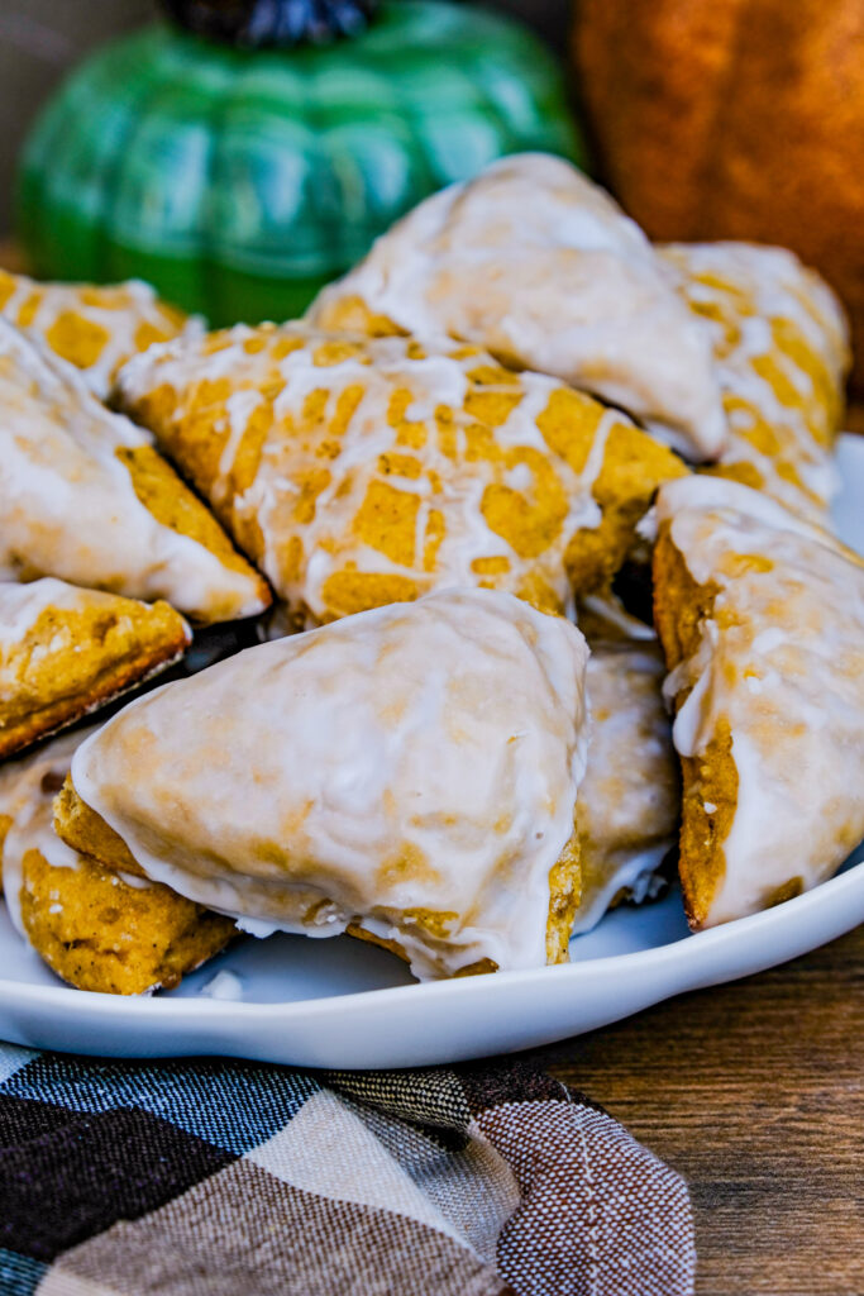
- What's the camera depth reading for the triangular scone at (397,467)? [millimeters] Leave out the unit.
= 370
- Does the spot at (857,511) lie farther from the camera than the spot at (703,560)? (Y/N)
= Y.
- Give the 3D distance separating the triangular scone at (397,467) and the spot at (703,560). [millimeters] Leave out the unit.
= 59
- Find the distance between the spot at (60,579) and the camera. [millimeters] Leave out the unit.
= 362
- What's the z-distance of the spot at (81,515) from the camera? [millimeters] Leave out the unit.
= 359
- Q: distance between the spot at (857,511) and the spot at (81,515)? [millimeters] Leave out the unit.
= 176
